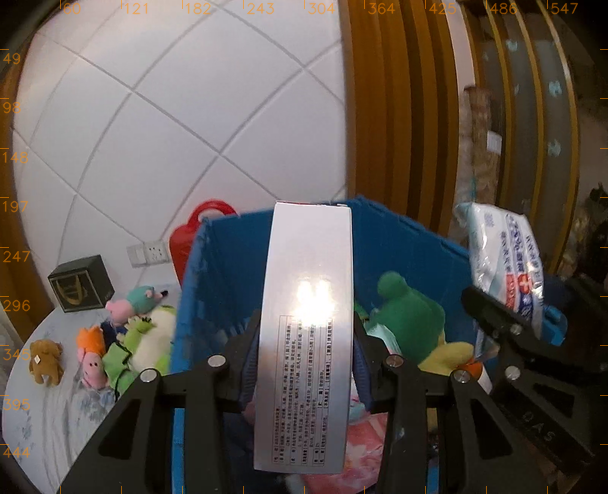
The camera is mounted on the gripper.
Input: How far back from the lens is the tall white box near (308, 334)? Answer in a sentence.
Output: The tall white box near (308, 334) appears at a camera distance of 9.6 centimeters.
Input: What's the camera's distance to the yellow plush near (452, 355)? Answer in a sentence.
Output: From the viewpoint of this photo, the yellow plush near (452, 355) is 19.6 centimeters away.
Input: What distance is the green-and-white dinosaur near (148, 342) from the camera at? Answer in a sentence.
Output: The estimated depth of the green-and-white dinosaur near (148, 342) from the camera is 39.9 centimeters.
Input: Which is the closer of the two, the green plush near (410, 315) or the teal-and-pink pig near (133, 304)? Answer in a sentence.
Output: Comparing the green plush near (410, 315) and the teal-and-pink pig near (133, 304), the smaller distance from the camera belongs to the green plush.
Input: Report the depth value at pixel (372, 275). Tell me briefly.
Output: Along the camera's viewing axis, pixel (372, 275) is 54.5 centimeters out.
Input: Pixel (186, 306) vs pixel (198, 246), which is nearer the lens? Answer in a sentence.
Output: From the camera's viewpoint, the closer of pixel (186, 306) and pixel (198, 246) is pixel (186, 306).
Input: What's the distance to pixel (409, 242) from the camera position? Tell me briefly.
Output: Measured from the camera, pixel (409, 242) is 40.9 centimeters away.
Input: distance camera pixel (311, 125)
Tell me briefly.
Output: Measured from the camera, pixel (311, 125) is 70.1 centimeters away.
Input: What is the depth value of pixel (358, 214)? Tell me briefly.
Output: Pixel (358, 214) has a depth from the camera of 57.7 centimeters.
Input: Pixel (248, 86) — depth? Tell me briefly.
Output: Along the camera's viewing axis, pixel (248, 86) is 58.6 centimeters out.
